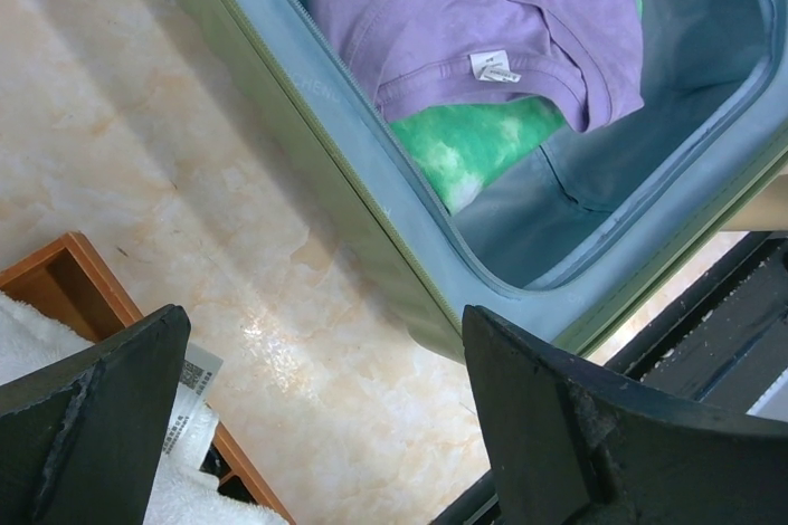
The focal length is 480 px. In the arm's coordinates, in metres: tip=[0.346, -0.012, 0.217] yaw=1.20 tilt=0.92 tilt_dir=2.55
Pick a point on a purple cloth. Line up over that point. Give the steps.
Purple cloth: pixel (405, 34)
Spot straight below the gripper: (245, 291)
Error right in the image ≈ 0.089 m
Error up in the image ≈ 0.162 m
Image right, in the arm's axes = (cos(yaw), sin(yaw)) = (cos(1.20), sin(1.20)) = (0.362, 0.932)
Image up, in the arm's axes = (-sin(yaw), cos(yaw)) = (-0.932, 0.362)
Move = error right * image right + error up * image up = 0.089 * (0.362, 0.932) + 0.162 * (-0.932, 0.362) = (-0.119, 0.142) m
New position = tip + move = (0.346, -0.012) + (-0.119, 0.142) = (0.227, 0.130) m
Length of the move = sqrt((-0.119)^2 + 0.142^2) = 0.185 m
Lined up already (within 0.02 m)? 0.185 >= 0.02, so no
